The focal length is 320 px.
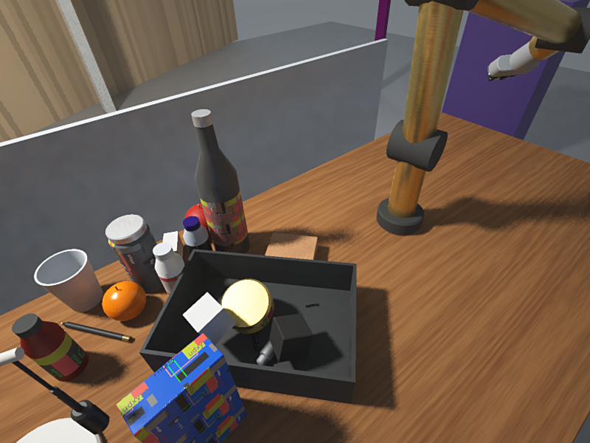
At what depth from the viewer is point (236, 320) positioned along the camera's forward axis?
0.51 metres

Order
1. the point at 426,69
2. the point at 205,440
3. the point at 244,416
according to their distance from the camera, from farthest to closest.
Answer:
the point at 426,69 → the point at 244,416 → the point at 205,440

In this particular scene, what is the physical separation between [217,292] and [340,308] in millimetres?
233

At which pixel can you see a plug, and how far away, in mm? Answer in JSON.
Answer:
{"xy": [265, 354], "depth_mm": 496}

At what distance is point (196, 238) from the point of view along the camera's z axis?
610 millimetres

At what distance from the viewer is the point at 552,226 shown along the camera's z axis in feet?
2.35

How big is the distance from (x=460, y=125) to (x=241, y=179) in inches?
30.51

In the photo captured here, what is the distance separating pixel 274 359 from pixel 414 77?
49.9 cm

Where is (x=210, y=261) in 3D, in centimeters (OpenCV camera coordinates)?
(-15.9, 7.6, 60.7)

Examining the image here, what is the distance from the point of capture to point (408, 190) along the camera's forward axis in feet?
2.14

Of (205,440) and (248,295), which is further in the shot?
(248,295)

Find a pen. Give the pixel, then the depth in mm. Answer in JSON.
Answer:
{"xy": [97, 331], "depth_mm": 551}

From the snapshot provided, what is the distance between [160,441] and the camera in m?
0.32

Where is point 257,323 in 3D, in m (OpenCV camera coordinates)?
(-0.059, 0.160, 0.503)

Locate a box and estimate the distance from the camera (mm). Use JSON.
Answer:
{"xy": [186, 399], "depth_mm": 319}

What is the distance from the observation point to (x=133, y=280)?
59.4 cm

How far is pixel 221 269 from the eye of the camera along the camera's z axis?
24.31 inches

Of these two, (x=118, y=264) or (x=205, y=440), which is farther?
(x=118, y=264)

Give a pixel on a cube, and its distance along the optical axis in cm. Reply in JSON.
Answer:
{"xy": [290, 337], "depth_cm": 46.0}

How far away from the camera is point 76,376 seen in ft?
1.65

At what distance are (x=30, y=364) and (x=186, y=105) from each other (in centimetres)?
67.4
